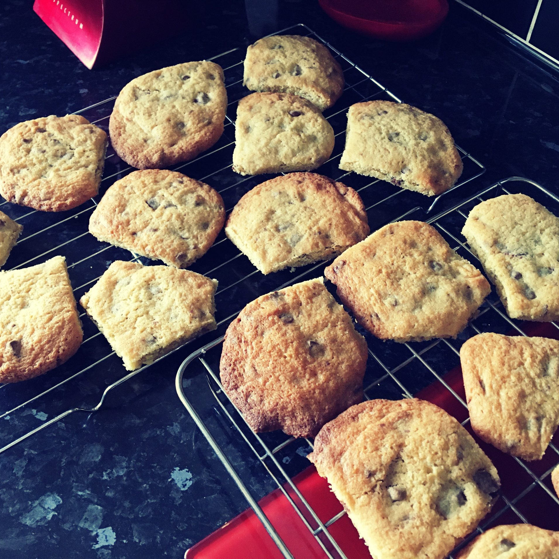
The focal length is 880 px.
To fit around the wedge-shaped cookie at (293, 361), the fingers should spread 3.2 inches.
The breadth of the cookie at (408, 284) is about 2.8 inches.
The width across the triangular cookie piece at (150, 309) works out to 2.9 inches.
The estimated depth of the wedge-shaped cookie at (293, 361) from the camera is 19.2 inches.
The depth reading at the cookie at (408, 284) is 20.4 inches.
